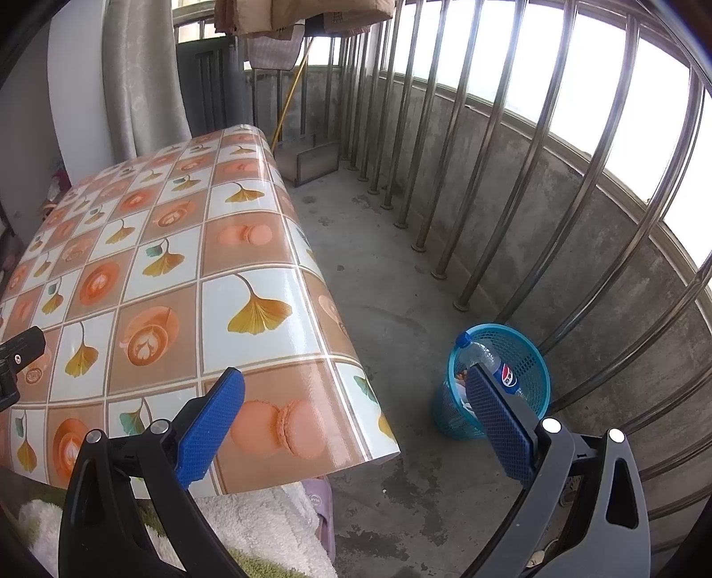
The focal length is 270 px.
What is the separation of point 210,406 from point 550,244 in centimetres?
65.9

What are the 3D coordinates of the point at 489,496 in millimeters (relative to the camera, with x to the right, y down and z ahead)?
(341, 515, 485)

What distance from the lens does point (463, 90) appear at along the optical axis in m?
0.572

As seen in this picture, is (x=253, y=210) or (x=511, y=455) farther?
(x=253, y=210)

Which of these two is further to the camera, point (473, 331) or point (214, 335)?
point (473, 331)

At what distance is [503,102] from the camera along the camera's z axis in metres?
0.477

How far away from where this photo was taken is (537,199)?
60.8 centimetres

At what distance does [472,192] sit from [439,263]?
30.5 cm

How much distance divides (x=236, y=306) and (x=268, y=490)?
0.608 feet

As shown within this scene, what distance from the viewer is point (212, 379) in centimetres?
16.4

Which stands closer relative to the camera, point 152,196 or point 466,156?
point 152,196

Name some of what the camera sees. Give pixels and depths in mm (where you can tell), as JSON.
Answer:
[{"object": "metal railing", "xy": [530, 158], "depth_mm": 470}, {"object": "blue mesh bin", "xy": [530, 356]}, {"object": "concrete floor", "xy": [401, 285], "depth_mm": 920}, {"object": "clear plastic bottle", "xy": [483, 356]}]

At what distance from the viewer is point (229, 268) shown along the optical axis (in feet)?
0.771

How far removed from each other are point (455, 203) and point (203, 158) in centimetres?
84.4

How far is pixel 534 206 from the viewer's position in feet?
2.049

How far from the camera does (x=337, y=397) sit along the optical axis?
172 mm

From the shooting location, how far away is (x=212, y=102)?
0.757 metres

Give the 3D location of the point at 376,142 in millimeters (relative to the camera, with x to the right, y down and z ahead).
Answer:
(109, -737, 1192)
